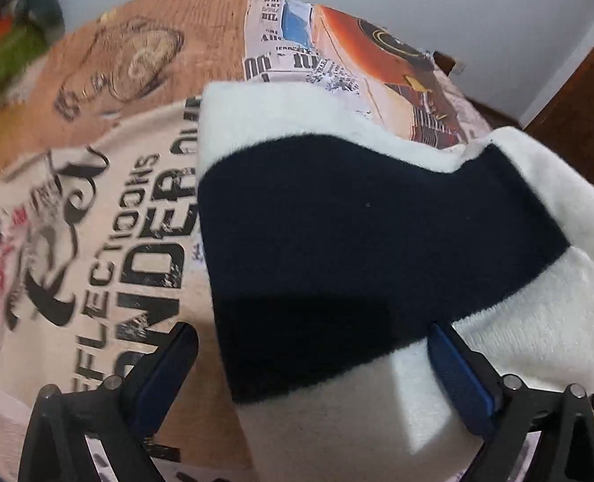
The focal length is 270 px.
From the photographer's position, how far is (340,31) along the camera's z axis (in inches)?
14.24

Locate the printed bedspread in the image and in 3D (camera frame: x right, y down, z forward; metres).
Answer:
(101, 237), at (-0.135, -0.004, 0.153)

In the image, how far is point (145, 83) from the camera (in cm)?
27.4

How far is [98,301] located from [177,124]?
157 mm

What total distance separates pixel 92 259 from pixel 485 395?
8.37 inches

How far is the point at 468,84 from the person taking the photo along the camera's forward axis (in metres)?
1.26

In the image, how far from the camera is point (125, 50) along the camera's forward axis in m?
0.28

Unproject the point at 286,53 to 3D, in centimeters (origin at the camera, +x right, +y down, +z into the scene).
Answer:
(-1.5, -22.3, 27.1)

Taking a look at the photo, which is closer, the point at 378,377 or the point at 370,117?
the point at 378,377

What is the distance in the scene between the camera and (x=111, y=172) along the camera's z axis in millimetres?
189

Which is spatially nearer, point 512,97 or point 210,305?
point 210,305

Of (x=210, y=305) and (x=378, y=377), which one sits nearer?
(x=378, y=377)

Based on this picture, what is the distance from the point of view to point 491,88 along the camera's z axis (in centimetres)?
126.4

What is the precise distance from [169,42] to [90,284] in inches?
13.64

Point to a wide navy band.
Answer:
[354, 237]

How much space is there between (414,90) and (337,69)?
16.1cm

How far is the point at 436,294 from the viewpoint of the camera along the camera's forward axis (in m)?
0.11

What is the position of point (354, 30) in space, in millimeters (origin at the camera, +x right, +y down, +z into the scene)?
(96, -374, 369)

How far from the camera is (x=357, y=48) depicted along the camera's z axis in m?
0.36
